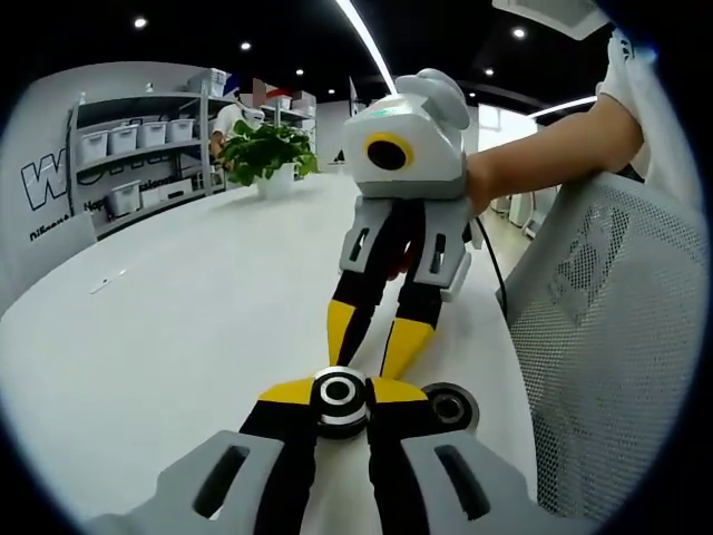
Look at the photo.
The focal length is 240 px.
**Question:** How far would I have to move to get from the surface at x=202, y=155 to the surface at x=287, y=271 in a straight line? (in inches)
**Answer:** Approximately 96.3 inches.

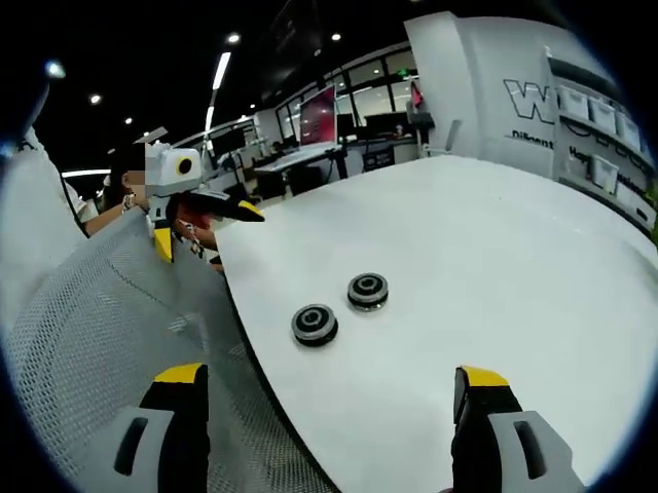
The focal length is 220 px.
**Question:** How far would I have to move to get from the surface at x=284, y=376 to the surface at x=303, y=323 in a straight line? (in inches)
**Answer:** Approximately 2.1 inches.

